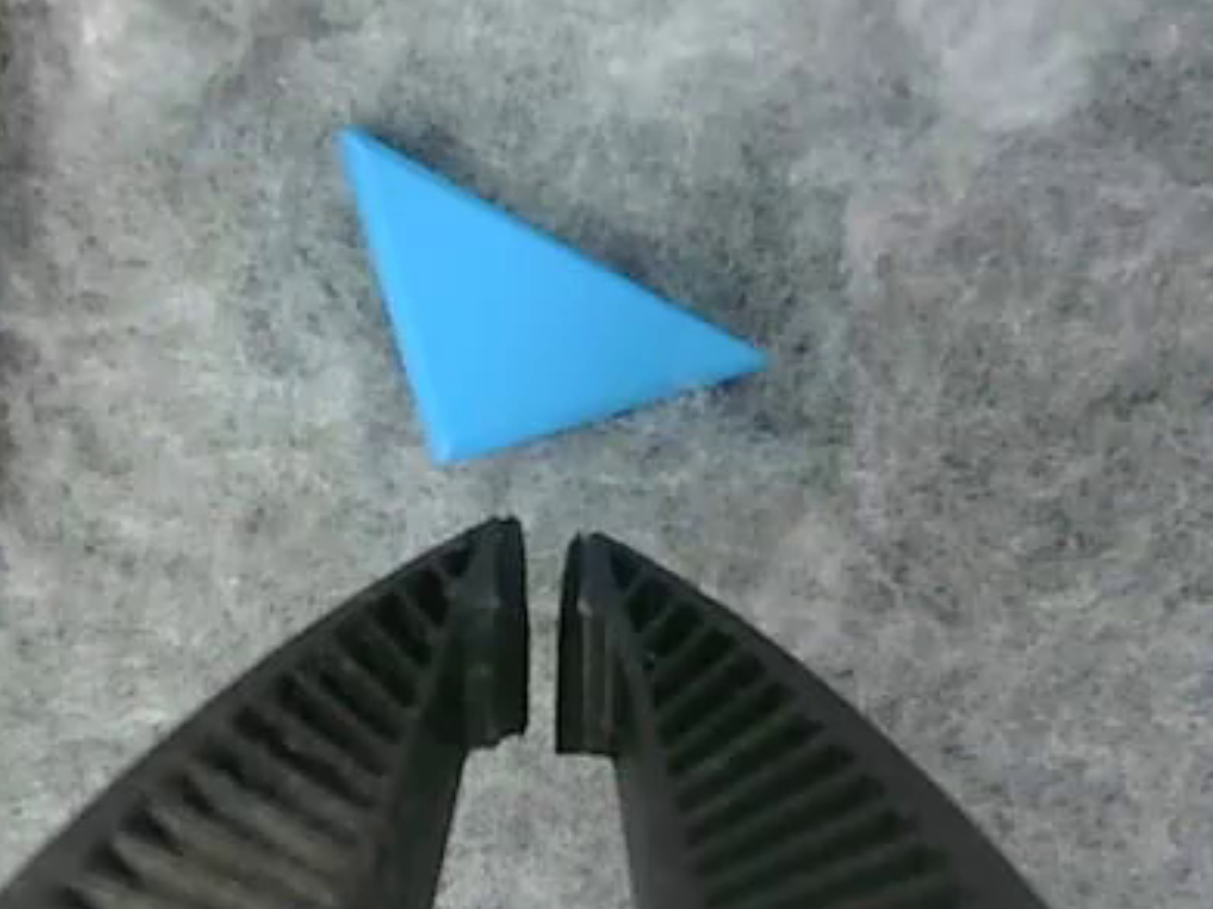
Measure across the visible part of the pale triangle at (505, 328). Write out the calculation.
Physical size ≈ 2.4 cm
Opposite edges: (435, 458), (554, 241)
Size in the image = √((554 − 435)² + (458 − 241)²) = 247 px
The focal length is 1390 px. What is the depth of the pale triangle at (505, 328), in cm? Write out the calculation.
Depth = focal length × physical size ÷ size in the image = 1390 × 2.4 ÷ 247 = 13.5 cm
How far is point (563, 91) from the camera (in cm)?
14.2
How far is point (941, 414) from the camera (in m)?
0.148
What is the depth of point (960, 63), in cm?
14.2
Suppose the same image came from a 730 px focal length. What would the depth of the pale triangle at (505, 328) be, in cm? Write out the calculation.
Depth = focal length × physical size ÷ size in the image = 730 × 2.4 ÷ 247 = 7.1 cm
